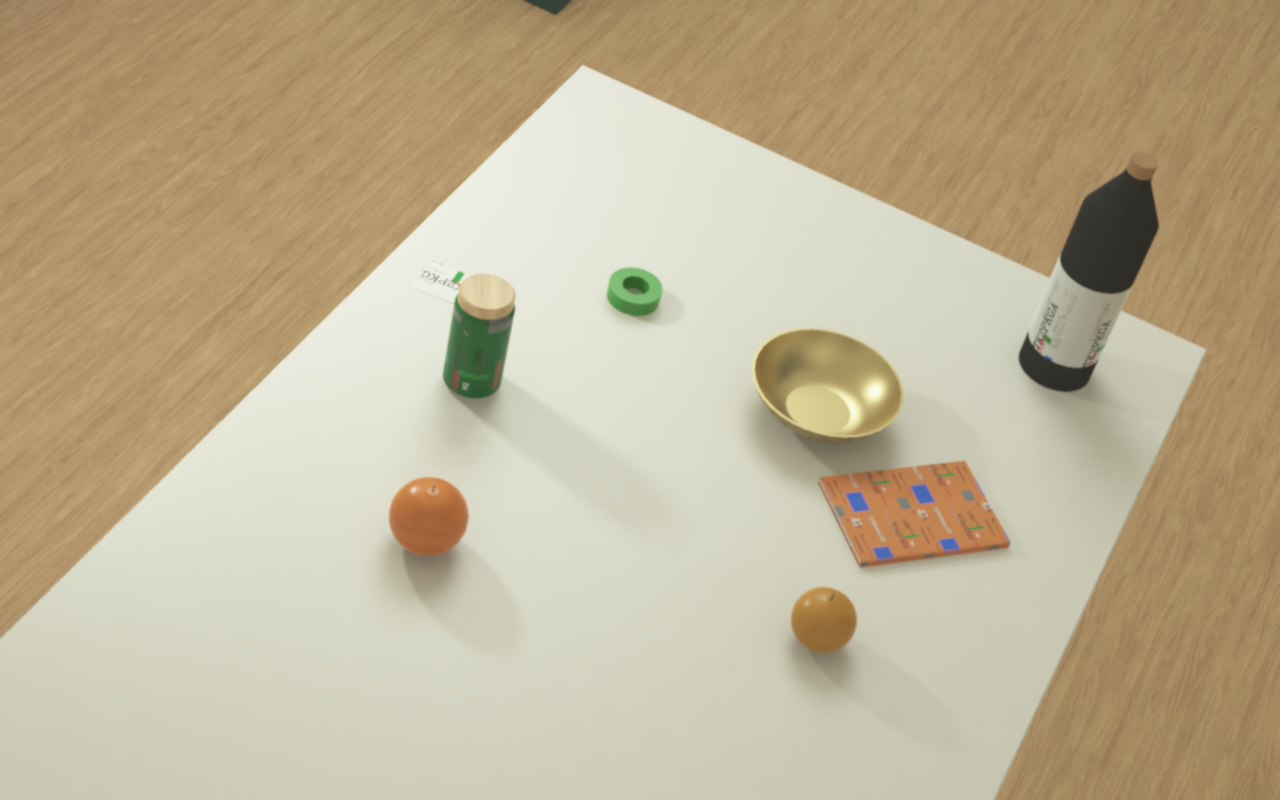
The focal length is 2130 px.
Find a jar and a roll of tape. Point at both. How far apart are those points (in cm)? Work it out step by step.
Jar: at (479, 336), depth ~ 223.1 cm
Roll of tape: at (633, 300), depth ~ 243.5 cm
Difference across the image ~ 16.7 cm
Depth difference = 243.5 - 223.1 = 20.4 cm
Total distance = sqrt(difference across the image**2 + depth difference**2) = sqrt(16.7**2 + 20.4**2) = 26.4 cm
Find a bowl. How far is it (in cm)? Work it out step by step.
Pixel: (826, 385)
Edges: (755, 385), (901, 385)
Apparent size = 901 - 755 = 146 px
Real size ~ 16.4 cm
Depth = focal length * real size / apparent size = 2130 * 16.4 / 146 = 239.3 cm
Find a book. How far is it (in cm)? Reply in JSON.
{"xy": [913, 513], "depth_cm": 228.7}
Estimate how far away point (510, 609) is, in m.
2.10
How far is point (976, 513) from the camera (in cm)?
230.5
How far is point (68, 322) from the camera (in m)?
3.53
